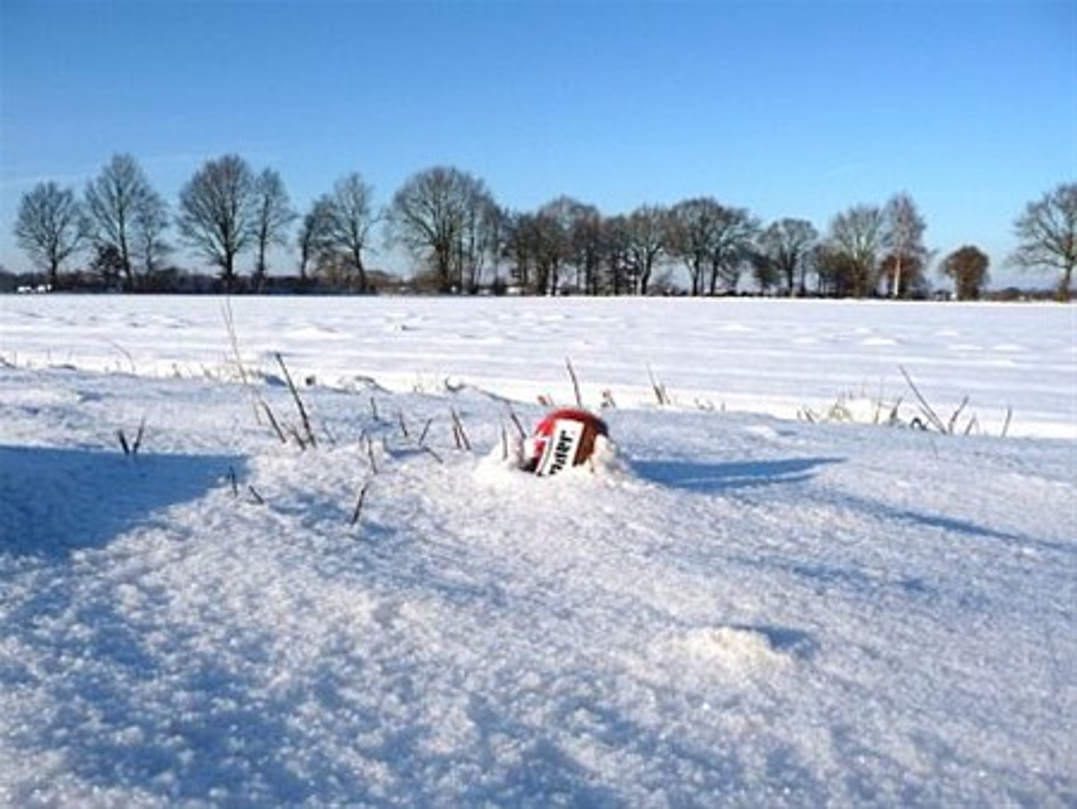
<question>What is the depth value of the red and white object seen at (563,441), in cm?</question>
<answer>I'd say 114.0 cm.</answer>
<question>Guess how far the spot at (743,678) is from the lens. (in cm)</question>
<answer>Its depth is about 85.0 cm.</answer>
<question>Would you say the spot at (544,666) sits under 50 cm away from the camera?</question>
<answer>No</answer>
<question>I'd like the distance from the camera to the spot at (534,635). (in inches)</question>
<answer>I'd say 35.1 in.</answer>
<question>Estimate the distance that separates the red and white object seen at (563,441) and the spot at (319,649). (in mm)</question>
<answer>I get 334 mm.</answer>
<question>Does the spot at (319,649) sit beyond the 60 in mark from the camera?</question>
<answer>No</answer>
